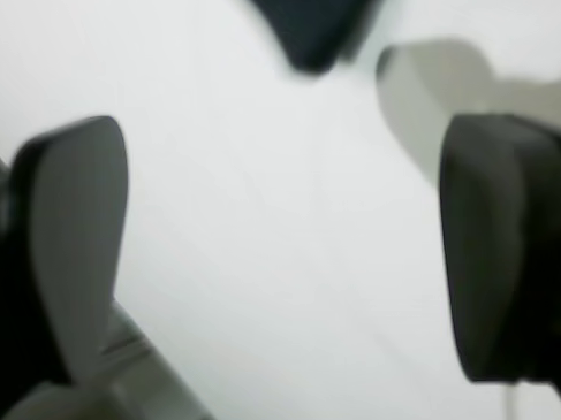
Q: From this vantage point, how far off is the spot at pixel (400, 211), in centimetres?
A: The spot at pixel (400, 211) sits about 18.9 centimetres away.
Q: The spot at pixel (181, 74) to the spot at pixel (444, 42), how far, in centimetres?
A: About 13.5 centimetres, straight-line.
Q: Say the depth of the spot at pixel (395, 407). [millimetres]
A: The depth is 279 millimetres.
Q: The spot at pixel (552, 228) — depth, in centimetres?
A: Roughly 7.5 centimetres.
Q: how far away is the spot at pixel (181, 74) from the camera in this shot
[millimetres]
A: Estimated at 249 millimetres.
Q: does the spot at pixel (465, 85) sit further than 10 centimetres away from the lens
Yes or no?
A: yes
